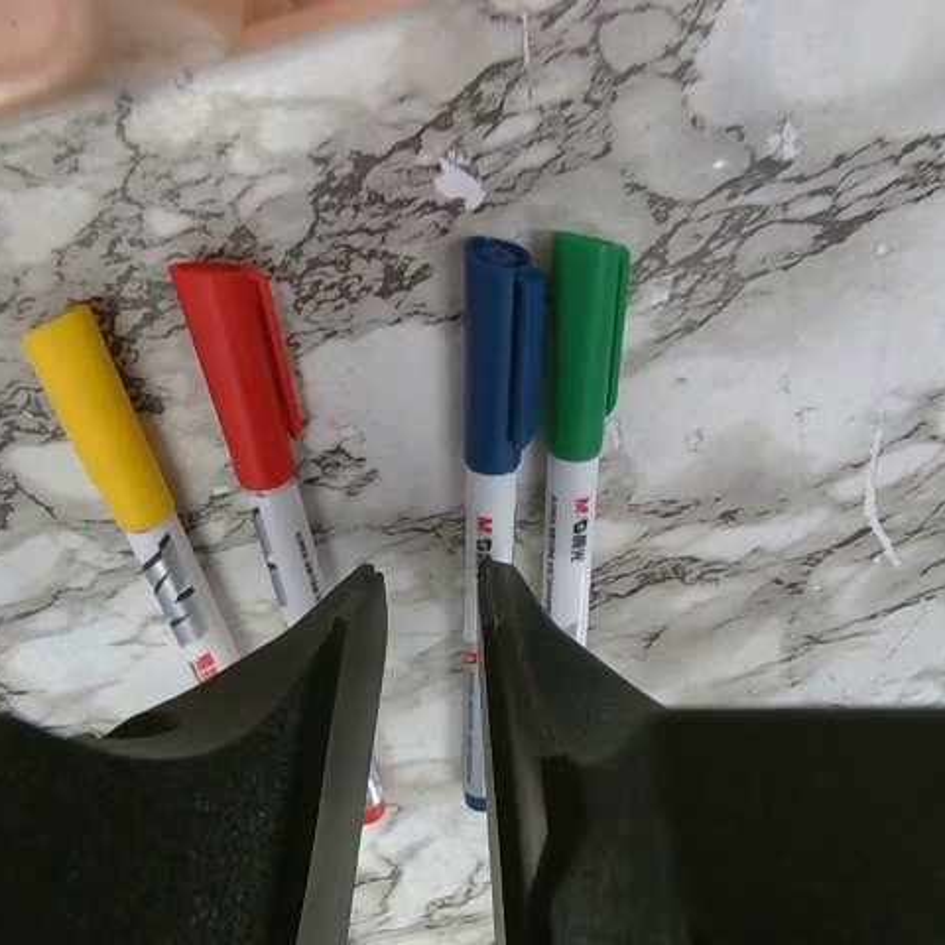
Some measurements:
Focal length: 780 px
Operator: Would pushing the yellow cap at x=69, y=355 to the left, as seen from the camera, move it toward the green cap at x=589, y=266?
Robot: no
Operator: If the left and right halves of the photo were swapped, would the yellow cap at x=69, y=355 end up in the right half?
Robot: yes
